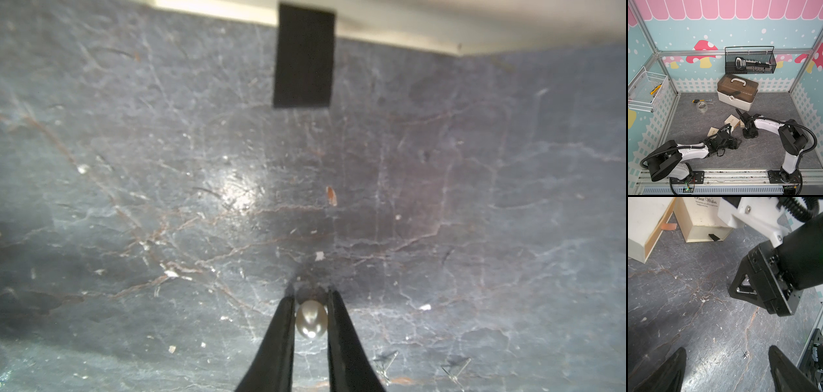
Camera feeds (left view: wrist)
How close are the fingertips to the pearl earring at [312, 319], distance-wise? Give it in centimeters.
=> 0.3cm
